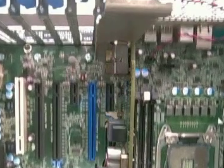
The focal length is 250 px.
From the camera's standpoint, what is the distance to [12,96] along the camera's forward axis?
27.9cm

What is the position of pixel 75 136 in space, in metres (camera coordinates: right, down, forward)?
(-0.043, 0.062, 0.287)

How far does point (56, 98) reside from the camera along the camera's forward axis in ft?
0.919

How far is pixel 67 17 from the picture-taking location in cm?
19.4

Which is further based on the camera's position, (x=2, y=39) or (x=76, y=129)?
(x=76, y=129)

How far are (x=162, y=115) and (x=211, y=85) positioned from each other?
0.225ft

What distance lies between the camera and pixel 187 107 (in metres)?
0.294

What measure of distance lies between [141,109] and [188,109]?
54 millimetres

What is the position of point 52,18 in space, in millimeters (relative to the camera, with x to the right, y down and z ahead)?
(-46, -49, 193)

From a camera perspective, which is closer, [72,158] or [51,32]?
[51,32]

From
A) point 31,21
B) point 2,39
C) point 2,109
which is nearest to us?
point 31,21

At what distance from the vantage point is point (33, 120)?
28.3 centimetres

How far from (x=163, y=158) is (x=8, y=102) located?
0.194 metres

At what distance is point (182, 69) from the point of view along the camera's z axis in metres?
0.302

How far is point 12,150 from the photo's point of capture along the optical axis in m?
0.275

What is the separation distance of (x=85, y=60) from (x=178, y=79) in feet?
0.363

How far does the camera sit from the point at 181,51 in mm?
302
